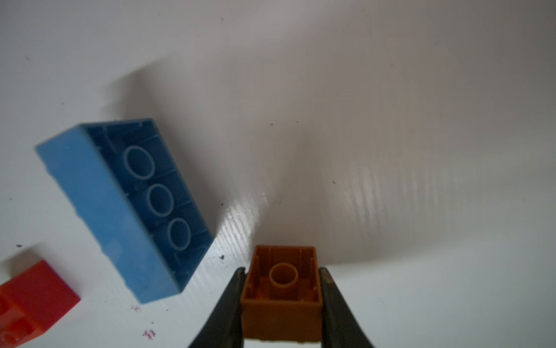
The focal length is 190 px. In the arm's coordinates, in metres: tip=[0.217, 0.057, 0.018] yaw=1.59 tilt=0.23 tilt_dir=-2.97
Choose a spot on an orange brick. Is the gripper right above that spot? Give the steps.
Orange brick: pixel (281, 307)
Spot straight below the gripper: (282, 282)
Offset right in the image ≈ 0.001 m
Offset up in the image ≈ 0.009 m (as if seen from straight overhead; perspective puts the point's pixel below the landing spot)
Image right, in the arm's axes = (cos(yaw), sin(yaw)) = (cos(1.59), sin(1.59)) = (-0.019, 1.000)
Image up, in the arm's axes = (-sin(yaw), cos(yaw)) = (-1.000, -0.019)
Move = offset right × image right + offset up × image up = 0.001 × (-0.019, 1.000) + 0.009 × (-1.000, -0.019) = (-0.009, 0.001) m
New position = tip + move = (0.217, 0.057) + (-0.009, 0.001) = (0.208, 0.058) m
Length of the move = √((-0.009)² + 0.001²) = 0.009 m
Lined up (within 0.02 m)? 0.009 < 0.02, so yes
